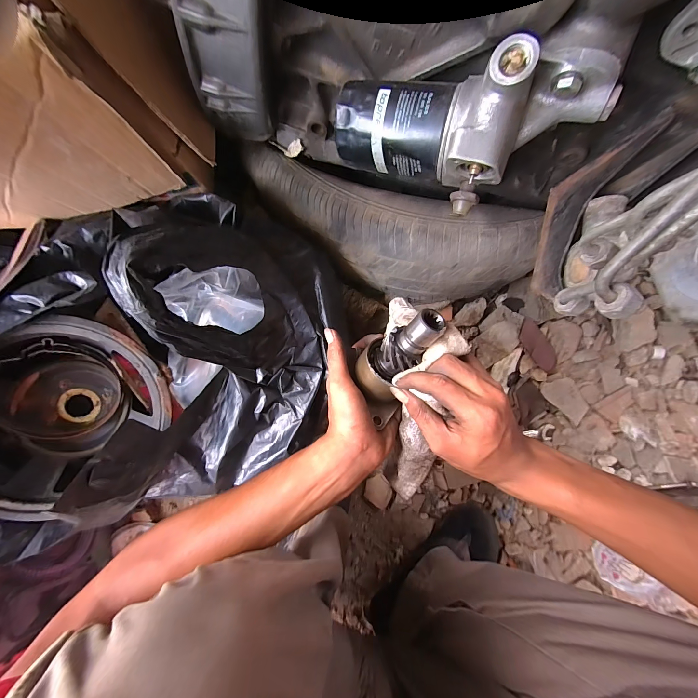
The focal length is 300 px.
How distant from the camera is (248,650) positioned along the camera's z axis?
136mm

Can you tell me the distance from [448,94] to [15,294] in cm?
45.0

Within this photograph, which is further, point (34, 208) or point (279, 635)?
point (34, 208)

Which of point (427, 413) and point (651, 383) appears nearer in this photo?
point (427, 413)

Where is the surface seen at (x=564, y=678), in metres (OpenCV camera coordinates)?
(0.172, 0.262, 0.237)

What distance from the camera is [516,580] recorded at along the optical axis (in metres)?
0.343

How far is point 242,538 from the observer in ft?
0.853

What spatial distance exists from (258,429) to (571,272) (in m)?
0.477

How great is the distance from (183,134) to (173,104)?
0.090ft

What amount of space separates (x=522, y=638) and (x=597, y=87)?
0.480 meters

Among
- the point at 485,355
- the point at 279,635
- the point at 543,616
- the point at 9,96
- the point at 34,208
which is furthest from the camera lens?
the point at 485,355

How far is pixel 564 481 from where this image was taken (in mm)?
244

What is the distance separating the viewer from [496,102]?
0.236 m

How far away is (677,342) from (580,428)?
23.5 cm

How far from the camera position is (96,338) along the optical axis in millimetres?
319

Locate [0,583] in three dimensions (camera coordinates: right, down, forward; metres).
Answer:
(-0.424, 0.286, 0.363)

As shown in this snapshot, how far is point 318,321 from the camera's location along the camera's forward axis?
415 mm

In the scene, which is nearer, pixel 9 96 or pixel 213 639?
pixel 213 639

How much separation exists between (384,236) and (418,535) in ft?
1.653

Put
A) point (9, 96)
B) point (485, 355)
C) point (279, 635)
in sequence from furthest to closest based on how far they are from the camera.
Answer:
point (485, 355) > point (9, 96) > point (279, 635)

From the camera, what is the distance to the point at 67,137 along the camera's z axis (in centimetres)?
27.7

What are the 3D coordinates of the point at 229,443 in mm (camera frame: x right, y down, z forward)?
(-163, 128, 405)

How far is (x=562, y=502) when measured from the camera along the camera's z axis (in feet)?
0.782
